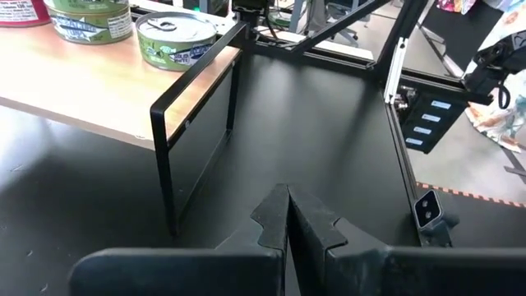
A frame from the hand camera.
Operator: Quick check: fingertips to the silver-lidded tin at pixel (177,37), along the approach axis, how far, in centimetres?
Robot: around 19.8 centimetres
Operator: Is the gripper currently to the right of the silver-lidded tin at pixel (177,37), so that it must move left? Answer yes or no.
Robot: yes
